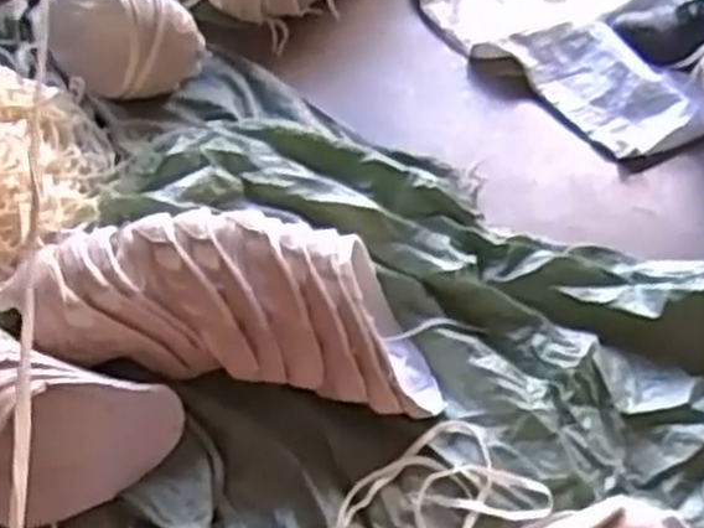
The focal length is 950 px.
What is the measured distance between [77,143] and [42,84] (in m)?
0.093

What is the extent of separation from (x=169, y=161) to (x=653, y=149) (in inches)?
27.07

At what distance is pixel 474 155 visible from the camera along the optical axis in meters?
1.351

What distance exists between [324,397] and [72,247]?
1.025 ft

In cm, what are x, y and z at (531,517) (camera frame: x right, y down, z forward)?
(18.0, 25.5, 96.4)

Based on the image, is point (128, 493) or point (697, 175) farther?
point (697, 175)

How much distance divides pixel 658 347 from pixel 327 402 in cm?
38.5

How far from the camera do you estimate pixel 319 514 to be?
0.947 m

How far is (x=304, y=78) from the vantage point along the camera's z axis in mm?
1466

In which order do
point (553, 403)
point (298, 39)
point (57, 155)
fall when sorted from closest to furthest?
point (553, 403)
point (57, 155)
point (298, 39)

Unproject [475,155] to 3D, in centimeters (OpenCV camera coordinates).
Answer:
(17.4, -15.4, 135.3)

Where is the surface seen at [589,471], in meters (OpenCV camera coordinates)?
(0.246, 0.216, 0.997)

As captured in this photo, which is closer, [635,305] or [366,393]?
[366,393]

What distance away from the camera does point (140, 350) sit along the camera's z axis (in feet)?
3.295

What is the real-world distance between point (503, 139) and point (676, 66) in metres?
0.312

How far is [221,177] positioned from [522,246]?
37.9 centimetres

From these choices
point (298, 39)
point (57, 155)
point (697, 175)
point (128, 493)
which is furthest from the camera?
point (298, 39)

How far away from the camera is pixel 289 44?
1.481 m

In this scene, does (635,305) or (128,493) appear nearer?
(128,493)

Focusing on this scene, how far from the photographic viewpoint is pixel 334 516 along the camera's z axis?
93.8 centimetres

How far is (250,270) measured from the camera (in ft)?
3.229

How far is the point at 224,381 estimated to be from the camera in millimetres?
1024

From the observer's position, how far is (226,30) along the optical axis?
147.1 cm
